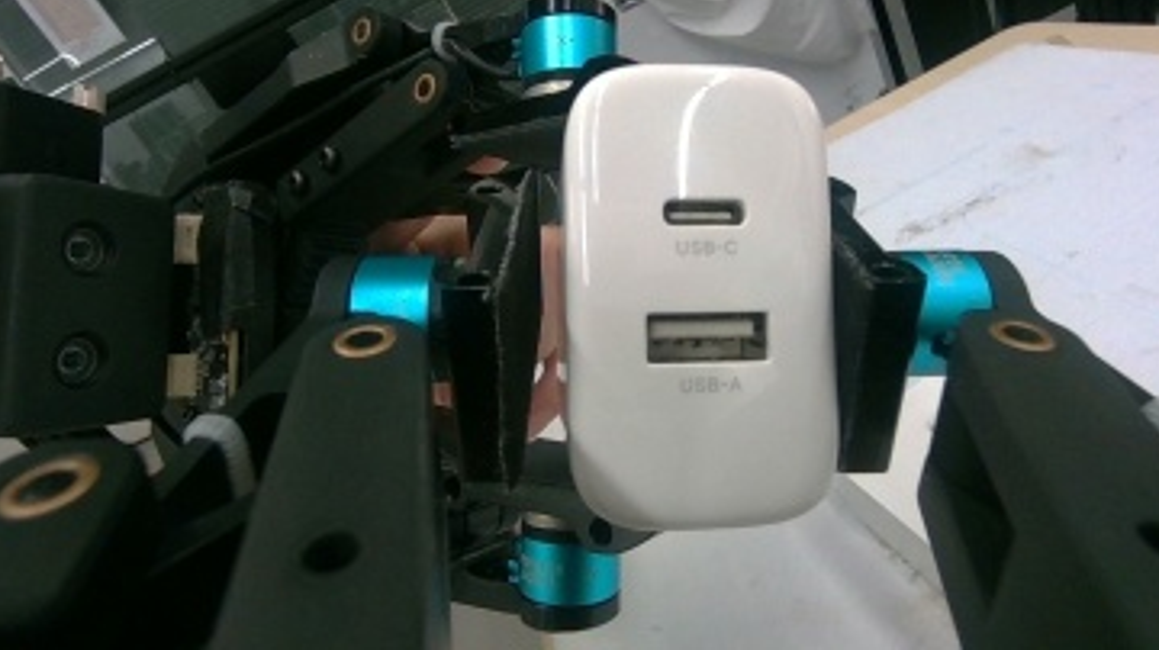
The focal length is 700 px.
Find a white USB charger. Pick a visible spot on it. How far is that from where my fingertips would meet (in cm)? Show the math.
Where the fingertips would meet: at (653, 303), depth ≈ 11.2 cm
White USB charger: at (700, 410), depth ≈ 8.2 cm
Ahead = object depth − fingertip depth = 8.2 − 11.2 = -3.0 cm
Right of the fingertips ≈ 0.3 cm
Down from the fingertips ≈ 1.1 cm
Straight-line distance = √(ahead² + right² + down²) = √((-3.0)² + 0.3² + 1.1²) = 3.2 cm
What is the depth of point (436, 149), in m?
0.126
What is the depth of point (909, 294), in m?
0.078
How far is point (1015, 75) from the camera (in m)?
0.556
